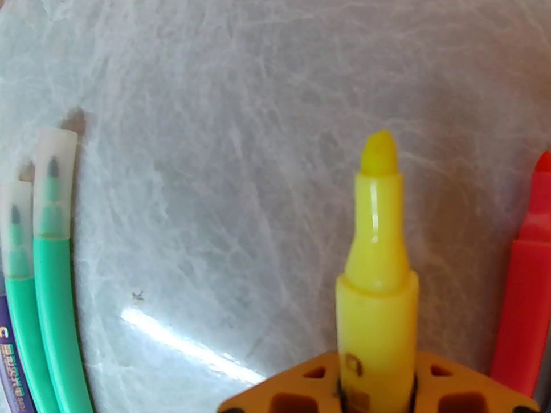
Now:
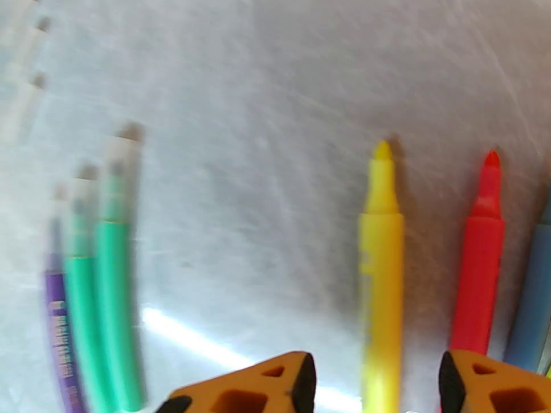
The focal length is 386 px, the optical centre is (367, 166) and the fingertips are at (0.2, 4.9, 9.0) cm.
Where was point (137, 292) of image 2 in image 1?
[84, 326]
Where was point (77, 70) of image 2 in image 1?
[25, 48]
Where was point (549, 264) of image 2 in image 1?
out of view
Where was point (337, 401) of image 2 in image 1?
out of view
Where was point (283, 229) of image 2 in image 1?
[261, 256]
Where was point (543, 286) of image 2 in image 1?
out of view
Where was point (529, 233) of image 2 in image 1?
out of view
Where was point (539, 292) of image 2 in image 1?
out of view
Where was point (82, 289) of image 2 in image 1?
[23, 316]
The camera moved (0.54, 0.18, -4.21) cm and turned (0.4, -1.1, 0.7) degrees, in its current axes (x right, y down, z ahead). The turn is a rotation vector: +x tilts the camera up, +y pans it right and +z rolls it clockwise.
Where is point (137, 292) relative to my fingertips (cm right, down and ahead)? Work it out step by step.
Same point in image 1: (84, 326)
Lens distortion: too large to triangulate
Depth ≈ 13.8 cm
Right of the camera ≈ -10.1 cm
Down from the camera ≈ 5.5 cm
Offset = (right, down, depth) − fingertips = (-10.1, 5.5, 13.8) − (0.2, 4.9, 9.0) = (-10.3, 0.6, 4.8) cm
Between the fingers? no
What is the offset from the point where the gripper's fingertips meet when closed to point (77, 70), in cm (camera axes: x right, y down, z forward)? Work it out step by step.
Same point in image 1: (25, 48)
Lens distortion: too large to triangulate
Depth ≈ 14.6 cm
Right of the camera ≈ -14.9 cm
Down from the camera ≈ -4.9 cm
Offset = (right, down, depth) − fingertips = (-14.9, -4.9, 14.6) − (0.2, 4.9, 9.0) = (-15.1, -9.8, 5.6) cm
Between the fingers? no
